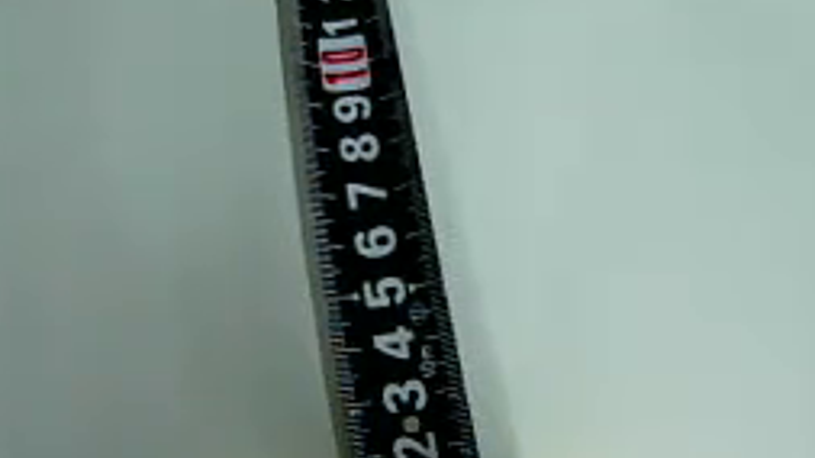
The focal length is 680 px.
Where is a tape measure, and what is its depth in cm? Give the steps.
Position in the image: (384, 324)
Edge pixels: (301, 174), (416, 156)
Apparent span = √((416 - 301)² + (174 - 156)²) = 116 px
Physical span ≈ 2.2 cm
Depth = focal length × physical span / apparent span = 680 × 2.2 / 116 = 12.9 cm
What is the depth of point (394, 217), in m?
0.125
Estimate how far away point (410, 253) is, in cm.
12.3
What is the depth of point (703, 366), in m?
0.131
